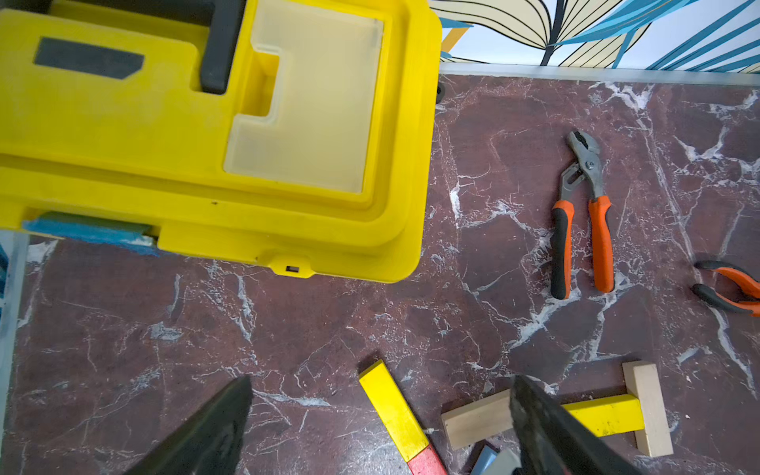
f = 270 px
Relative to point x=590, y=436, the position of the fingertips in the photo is higher.
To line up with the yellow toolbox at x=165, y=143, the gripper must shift left.
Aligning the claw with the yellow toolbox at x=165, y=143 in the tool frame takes 103 mm to the left and 68 mm up.
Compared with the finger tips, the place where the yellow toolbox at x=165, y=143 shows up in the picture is higher.
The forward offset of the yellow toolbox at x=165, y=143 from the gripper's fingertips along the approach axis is 71 mm.
